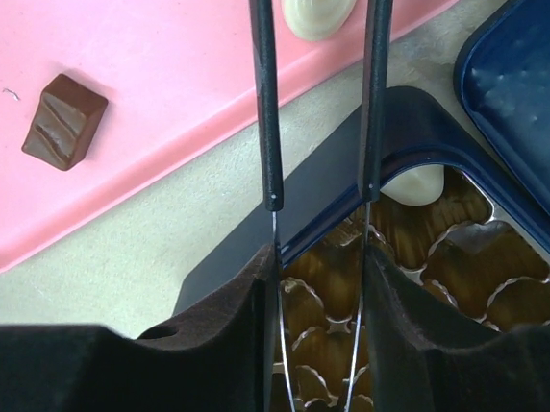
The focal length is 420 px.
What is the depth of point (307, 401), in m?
0.235
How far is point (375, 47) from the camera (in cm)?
11.4
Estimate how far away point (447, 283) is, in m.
0.186
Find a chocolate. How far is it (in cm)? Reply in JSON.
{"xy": [70, 110], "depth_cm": 16.2}
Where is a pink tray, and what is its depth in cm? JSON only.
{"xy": [143, 34], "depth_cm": 15.9}
